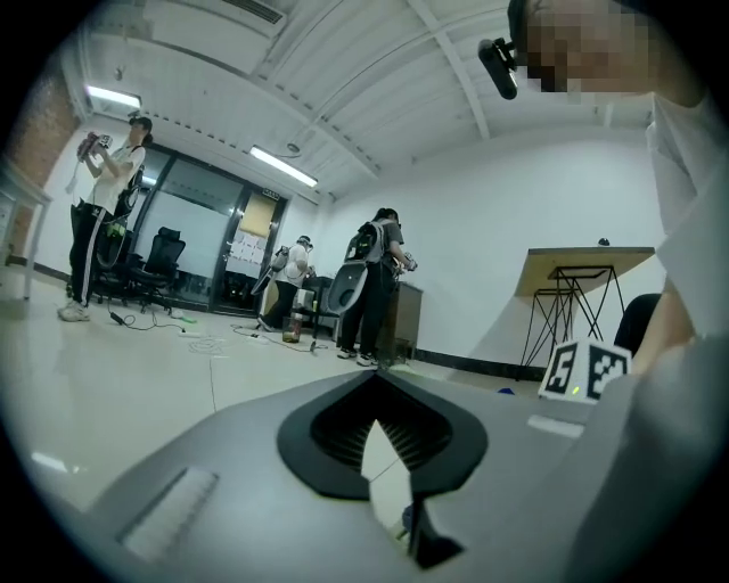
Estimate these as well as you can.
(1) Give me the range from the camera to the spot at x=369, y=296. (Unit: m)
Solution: around 1.44 m
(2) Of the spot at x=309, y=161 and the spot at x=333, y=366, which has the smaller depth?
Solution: the spot at x=333, y=366
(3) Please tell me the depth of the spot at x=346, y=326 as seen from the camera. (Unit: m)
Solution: around 1.51 m
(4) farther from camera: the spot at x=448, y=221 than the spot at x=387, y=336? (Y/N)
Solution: Y
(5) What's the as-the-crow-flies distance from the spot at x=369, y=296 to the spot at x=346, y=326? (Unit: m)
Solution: around 0.34 m
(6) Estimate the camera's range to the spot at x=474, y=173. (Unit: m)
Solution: around 1.62 m
